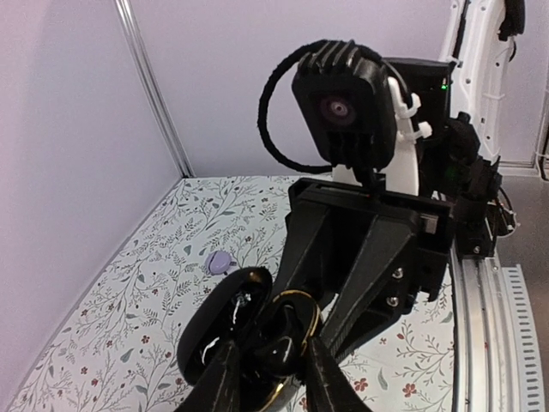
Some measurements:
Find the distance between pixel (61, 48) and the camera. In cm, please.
~48.6 centimetres
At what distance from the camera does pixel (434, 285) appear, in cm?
~14.1 centimetres
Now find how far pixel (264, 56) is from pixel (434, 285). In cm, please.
~63.3 centimetres
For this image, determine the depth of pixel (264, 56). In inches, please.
~24.8 inches
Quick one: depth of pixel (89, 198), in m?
~0.601 metres
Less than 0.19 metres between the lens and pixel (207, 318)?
Yes
